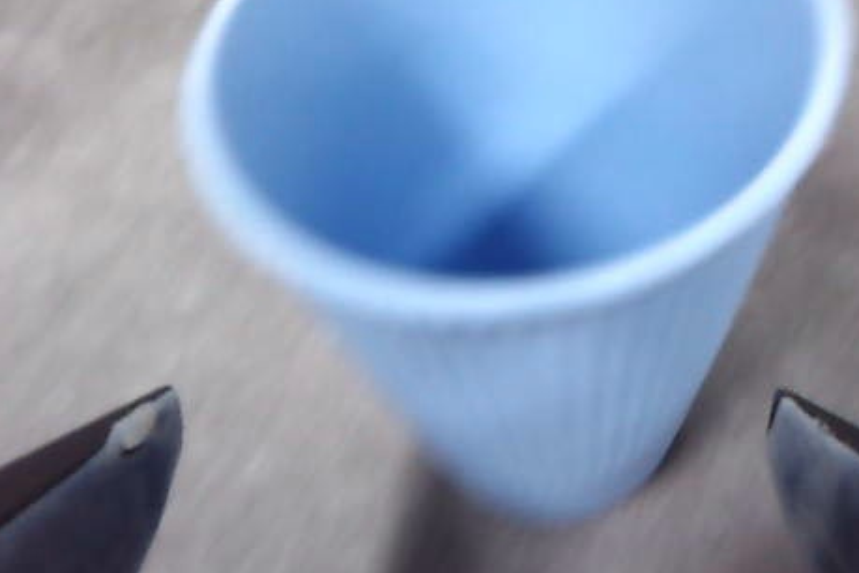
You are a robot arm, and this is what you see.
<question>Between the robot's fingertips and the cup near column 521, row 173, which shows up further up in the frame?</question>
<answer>the cup near column 521, row 173</answer>
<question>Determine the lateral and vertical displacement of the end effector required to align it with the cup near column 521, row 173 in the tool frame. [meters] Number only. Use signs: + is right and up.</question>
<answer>[0.008, 0.026]</answer>
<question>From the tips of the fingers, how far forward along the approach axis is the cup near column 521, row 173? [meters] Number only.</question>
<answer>0.043</answer>
